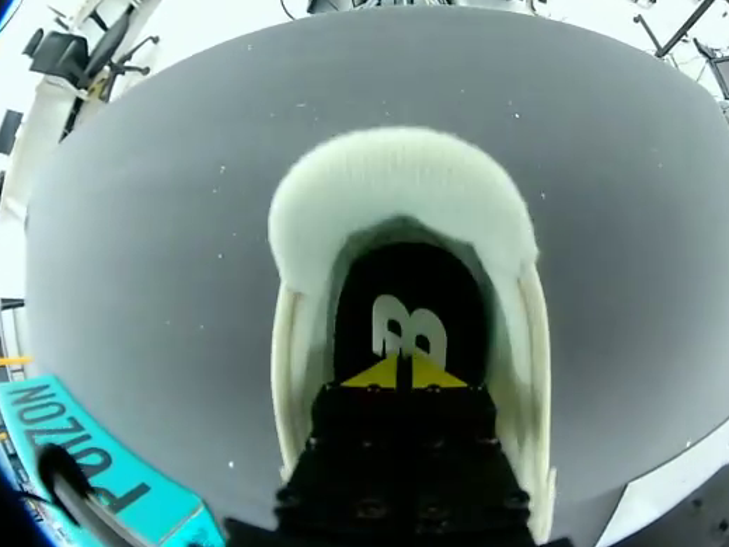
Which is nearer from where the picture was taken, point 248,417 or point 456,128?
point 456,128

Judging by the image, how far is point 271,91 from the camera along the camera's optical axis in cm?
17.1

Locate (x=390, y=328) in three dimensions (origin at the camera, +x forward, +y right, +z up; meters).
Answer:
(0.118, 0.010, -0.022)

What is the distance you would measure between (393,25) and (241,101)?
0.12 metres

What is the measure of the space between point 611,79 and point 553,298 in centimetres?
18.1

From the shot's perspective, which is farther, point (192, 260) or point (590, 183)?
point (192, 260)

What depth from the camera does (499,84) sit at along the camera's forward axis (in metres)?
0.14

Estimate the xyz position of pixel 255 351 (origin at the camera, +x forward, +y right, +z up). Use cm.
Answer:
(16.7, -6.6, -4.7)

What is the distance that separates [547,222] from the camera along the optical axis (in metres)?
0.14

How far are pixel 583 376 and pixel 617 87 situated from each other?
21.2 centimetres

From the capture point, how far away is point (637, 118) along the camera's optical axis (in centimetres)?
12.3

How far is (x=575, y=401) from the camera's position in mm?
133

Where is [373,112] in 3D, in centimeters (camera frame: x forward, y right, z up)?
(15.7, 0.3, 9.5)

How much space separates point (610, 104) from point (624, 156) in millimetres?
43

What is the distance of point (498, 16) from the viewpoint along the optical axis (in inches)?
5.62

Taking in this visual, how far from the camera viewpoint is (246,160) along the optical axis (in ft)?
0.56

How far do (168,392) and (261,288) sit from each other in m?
0.13

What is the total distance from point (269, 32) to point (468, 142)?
0.631 feet

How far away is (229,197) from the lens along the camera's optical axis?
0.17 m

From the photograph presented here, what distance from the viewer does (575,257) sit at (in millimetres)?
135
